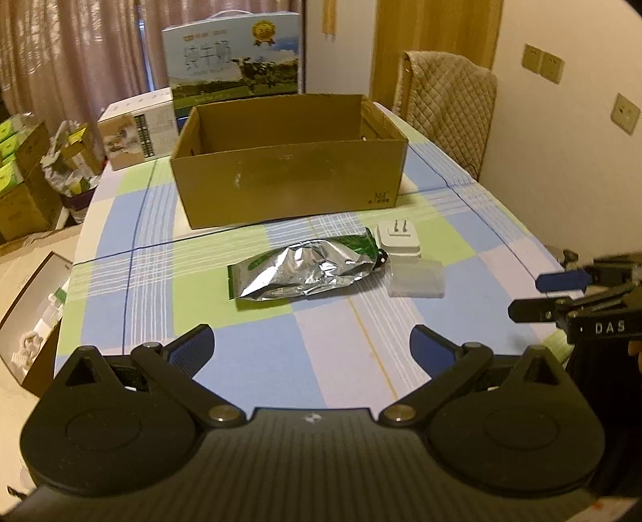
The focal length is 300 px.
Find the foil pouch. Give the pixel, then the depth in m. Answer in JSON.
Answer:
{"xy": [305, 271], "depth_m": 0.354}

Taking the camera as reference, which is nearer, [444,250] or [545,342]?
[545,342]

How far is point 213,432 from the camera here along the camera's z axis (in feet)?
0.17

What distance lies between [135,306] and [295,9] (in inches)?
60.36

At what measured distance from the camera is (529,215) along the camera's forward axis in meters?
0.87

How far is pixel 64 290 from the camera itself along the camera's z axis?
612 mm

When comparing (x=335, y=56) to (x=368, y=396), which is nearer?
(x=368, y=396)

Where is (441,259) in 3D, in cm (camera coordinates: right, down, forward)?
(18.8, 0.7, 41.0)

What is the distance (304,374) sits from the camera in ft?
0.98

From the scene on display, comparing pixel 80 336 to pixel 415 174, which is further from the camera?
pixel 415 174

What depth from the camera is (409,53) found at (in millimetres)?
705

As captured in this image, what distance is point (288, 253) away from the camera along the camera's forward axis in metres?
0.36

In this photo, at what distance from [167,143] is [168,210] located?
215 mm

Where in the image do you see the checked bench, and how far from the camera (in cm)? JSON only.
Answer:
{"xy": [249, 373], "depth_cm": 29.7}

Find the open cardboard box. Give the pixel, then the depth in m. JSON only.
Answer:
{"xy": [289, 180], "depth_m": 0.411}

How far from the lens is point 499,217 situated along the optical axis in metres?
0.48

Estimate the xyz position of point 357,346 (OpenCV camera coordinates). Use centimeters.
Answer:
(4.9, 10.1, 32.0)

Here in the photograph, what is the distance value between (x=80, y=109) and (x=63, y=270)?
1.18 metres

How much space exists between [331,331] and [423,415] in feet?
0.92

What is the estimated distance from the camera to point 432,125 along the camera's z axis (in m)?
0.86
